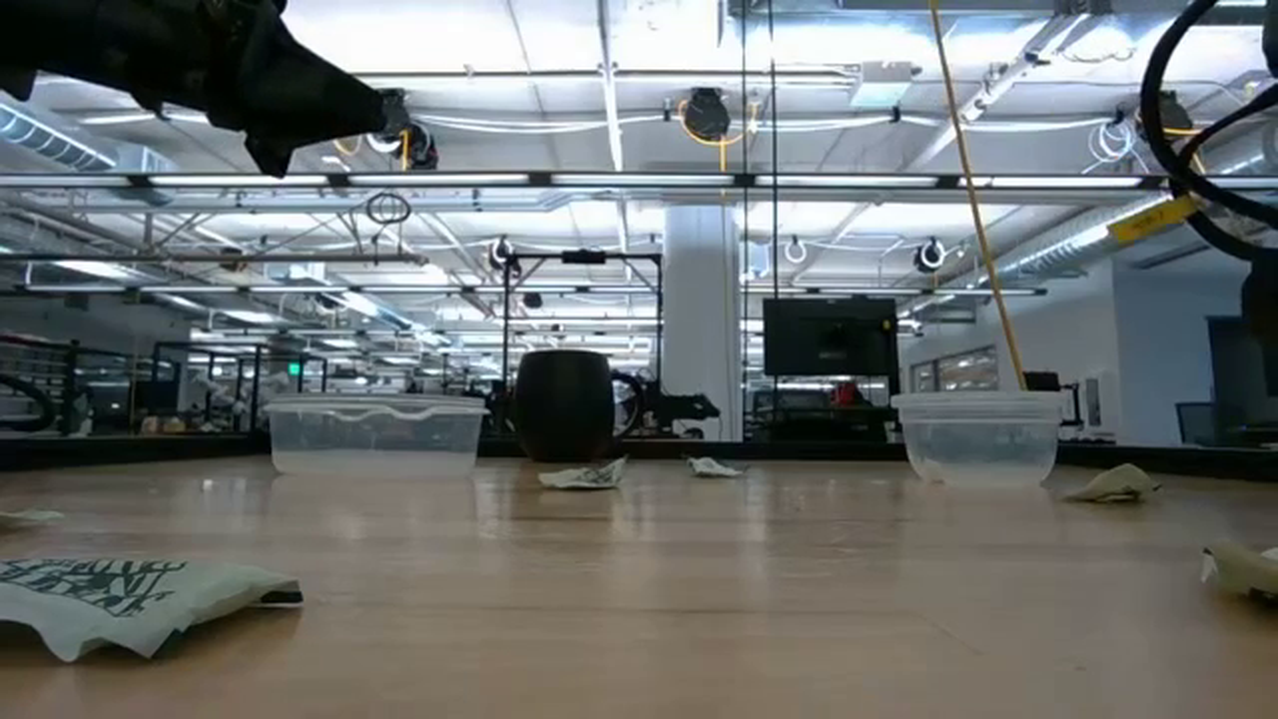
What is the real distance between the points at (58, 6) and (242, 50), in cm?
10.6
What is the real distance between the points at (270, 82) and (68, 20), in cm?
11.1
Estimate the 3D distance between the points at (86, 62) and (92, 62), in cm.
0.4
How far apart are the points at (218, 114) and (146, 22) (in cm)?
5.6
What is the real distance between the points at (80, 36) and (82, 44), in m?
0.004
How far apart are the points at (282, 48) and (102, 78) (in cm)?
10.8
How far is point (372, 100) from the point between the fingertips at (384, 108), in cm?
1.7
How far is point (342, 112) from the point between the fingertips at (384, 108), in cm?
3.1
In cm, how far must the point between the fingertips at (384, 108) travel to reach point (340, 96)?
3.1
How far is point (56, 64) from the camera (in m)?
0.383
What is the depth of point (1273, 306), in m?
0.277
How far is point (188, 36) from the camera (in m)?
0.330
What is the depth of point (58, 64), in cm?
38.3
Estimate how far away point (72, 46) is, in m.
0.373
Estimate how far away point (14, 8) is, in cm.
36.2
